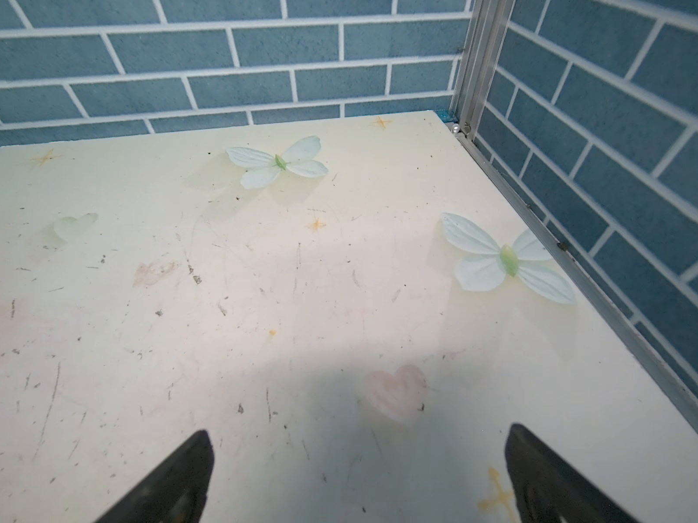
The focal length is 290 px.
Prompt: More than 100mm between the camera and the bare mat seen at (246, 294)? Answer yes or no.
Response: Yes.

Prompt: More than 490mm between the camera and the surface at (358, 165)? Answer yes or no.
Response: No.

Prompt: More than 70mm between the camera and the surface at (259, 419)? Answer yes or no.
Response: Yes.

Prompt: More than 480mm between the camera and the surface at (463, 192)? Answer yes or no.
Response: No.

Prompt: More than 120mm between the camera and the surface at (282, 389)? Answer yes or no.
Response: Yes.

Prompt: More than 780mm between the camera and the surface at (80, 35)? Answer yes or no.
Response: No.

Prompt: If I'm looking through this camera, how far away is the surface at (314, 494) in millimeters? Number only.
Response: 138

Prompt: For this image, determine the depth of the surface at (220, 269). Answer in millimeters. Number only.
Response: 228

